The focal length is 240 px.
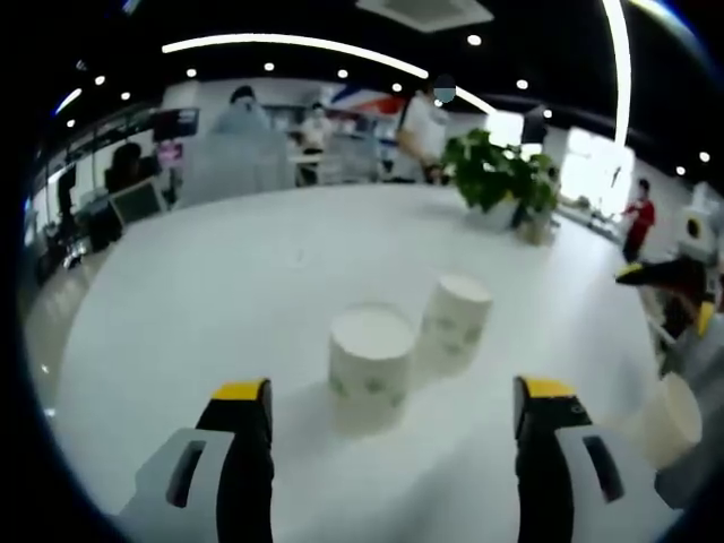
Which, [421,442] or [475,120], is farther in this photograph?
[475,120]

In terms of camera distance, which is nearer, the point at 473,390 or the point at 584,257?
the point at 473,390

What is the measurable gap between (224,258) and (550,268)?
2.314ft

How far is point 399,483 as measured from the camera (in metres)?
0.123

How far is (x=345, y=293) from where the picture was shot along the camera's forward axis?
0.315 meters

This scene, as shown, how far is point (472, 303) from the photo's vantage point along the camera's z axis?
0.610 feet

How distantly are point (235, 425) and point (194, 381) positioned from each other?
0.165 meters

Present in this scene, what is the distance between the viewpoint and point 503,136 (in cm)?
422.5

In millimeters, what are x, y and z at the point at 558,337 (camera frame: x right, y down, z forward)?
(246, 86, 276)

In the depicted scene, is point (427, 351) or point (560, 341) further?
point (560, 341)

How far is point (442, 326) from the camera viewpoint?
196 millimetres

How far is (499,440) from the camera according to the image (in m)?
0.154

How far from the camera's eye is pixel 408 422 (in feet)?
0.559

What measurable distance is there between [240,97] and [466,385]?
7.912 feet

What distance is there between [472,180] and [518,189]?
0.140 metres

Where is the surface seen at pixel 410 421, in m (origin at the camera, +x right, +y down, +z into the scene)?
(0.019, 0.116, 0.171)

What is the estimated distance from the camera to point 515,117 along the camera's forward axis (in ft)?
12.626
